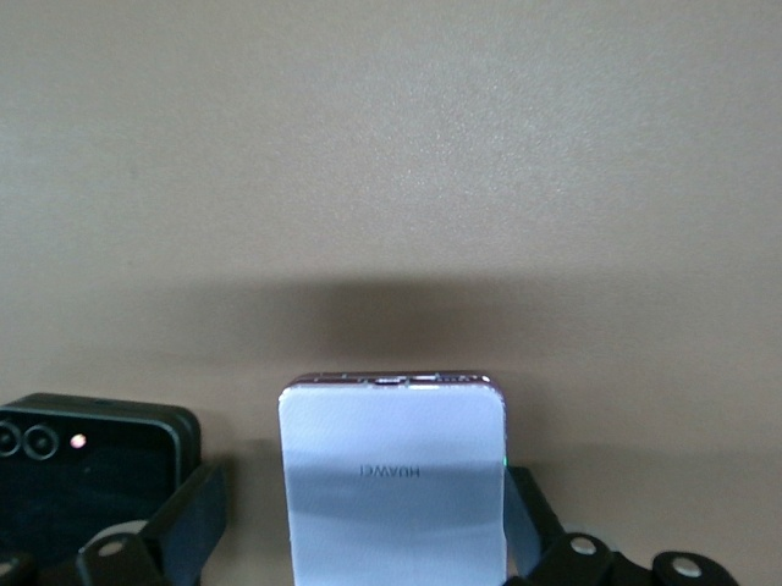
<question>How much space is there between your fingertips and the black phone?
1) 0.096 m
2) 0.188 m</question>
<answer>1)</answer>
